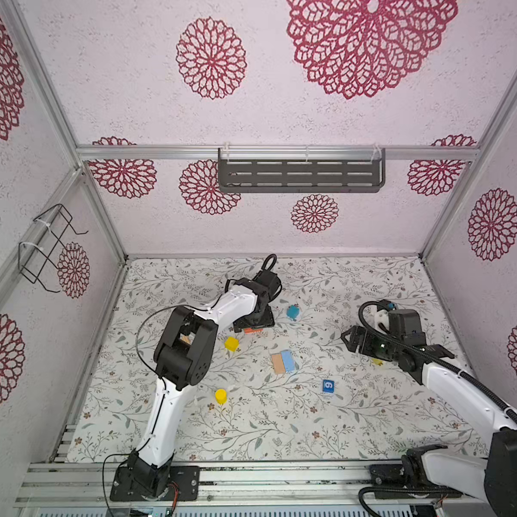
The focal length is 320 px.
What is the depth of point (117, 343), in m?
1.01
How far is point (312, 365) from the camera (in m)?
0.95
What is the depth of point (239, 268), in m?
1.20
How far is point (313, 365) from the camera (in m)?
0.95
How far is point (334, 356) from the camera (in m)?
0.97
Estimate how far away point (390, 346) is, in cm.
73.0
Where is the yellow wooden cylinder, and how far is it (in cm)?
(220, 396), 86.8 cm
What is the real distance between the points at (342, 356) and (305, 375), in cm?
13.3
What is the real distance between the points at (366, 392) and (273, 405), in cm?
26.6
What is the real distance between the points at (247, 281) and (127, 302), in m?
0.54
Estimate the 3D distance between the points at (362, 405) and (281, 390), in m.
0.22
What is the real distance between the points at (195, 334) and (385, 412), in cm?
57.9
